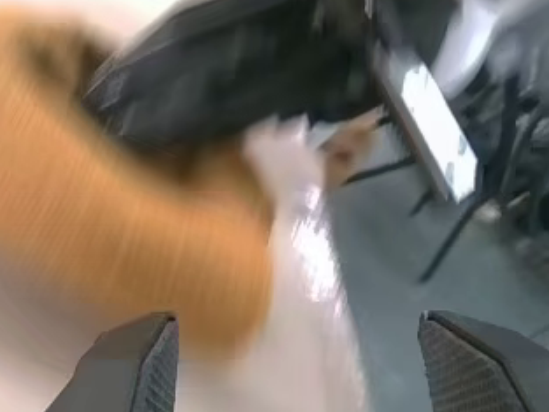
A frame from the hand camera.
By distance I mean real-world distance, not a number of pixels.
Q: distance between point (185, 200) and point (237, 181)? 26 millimetres
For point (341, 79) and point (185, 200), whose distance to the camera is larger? Point (341, 79)
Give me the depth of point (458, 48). 191 millimetres
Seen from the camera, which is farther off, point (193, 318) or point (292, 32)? Point (292, 32)
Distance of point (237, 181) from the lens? 179 millimetres
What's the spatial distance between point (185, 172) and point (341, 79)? 48 millimetres
